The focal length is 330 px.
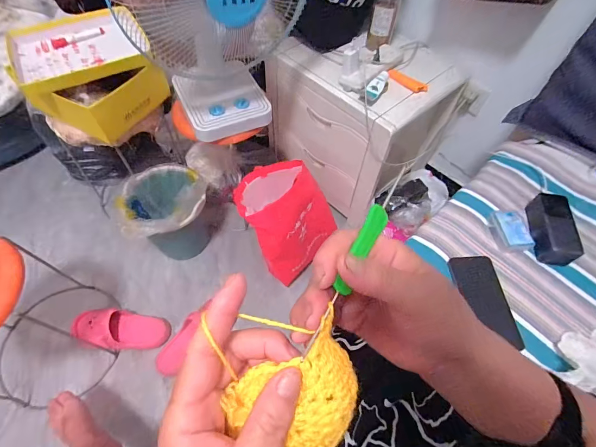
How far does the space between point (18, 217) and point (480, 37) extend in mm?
1765

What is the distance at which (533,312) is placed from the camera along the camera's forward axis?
0.569 m

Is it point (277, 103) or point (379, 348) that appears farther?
point (277, 103)

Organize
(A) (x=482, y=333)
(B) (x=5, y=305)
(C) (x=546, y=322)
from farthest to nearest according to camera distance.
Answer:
1. (B) (x=5, y=305)
2. (C) (x=546, y=322)
3. (A) (x=482, y=333)

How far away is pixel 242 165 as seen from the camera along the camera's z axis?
4.189ft

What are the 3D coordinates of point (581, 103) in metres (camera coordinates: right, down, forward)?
(0.631, -0.267, 0.745)

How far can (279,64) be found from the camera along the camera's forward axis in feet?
3.559

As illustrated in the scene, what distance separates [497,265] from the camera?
60.5 cm

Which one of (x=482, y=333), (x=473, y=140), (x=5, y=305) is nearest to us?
(x=482, y=333)

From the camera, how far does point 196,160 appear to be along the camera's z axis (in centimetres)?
124.5

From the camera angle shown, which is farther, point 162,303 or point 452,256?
point 162,303

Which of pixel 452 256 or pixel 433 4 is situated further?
pixel 433 4

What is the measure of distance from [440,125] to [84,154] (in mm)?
1338

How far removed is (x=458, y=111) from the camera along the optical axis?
1.238 metres

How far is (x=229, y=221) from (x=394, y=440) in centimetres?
101.1

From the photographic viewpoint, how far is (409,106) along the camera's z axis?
3.116ft

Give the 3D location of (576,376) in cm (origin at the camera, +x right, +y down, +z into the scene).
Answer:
(41.2, 22.6, 49.5)

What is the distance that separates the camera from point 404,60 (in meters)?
1.102

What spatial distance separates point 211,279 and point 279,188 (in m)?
0.405

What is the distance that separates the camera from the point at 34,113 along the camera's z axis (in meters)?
1.175

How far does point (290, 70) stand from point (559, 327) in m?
0.944

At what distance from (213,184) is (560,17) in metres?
1.172

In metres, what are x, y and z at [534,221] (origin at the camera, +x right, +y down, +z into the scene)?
(0.458, -0.004, 0.646)
